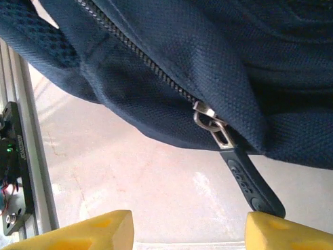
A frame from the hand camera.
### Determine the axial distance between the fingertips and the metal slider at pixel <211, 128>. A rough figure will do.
1 centimetre

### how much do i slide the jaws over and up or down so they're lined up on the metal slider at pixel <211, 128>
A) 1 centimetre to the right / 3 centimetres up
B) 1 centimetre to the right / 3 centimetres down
A) 1 centimetre to the right / 3 centimetres up

